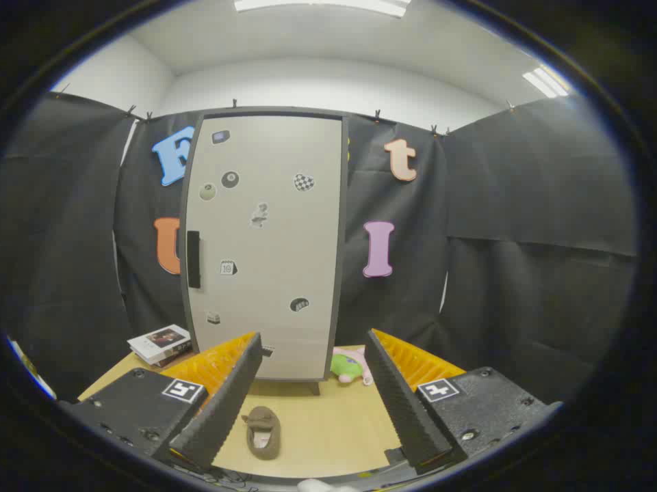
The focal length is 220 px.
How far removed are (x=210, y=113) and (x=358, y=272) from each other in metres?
1.367

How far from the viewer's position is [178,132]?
2.971 feet

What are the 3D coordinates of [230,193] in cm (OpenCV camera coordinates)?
(-25.2, -16.2, 53.0)

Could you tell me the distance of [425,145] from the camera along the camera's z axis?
152.4cm

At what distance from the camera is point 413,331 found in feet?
5.303

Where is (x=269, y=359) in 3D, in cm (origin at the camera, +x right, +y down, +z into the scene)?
(-17.2, 39.6, 58.6)

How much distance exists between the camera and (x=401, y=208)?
152.8cm

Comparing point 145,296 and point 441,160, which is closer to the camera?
point 145,296

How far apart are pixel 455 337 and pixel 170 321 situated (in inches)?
78.21

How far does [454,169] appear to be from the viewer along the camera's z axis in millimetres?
1522

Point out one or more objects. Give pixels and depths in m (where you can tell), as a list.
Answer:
- brown shoe [263, 430]
- closed shoe cabinet door [268, 238]: 0.560 m
- door handle [194, 259]: 0.521 m

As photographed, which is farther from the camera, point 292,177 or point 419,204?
point 419,204

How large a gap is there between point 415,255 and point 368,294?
0.485 m

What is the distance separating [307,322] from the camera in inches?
23.54

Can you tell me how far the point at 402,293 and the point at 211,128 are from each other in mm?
1617

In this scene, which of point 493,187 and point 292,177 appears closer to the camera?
point 292,177

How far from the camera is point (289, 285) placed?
1.903ft

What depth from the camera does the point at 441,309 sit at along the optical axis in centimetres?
162.3
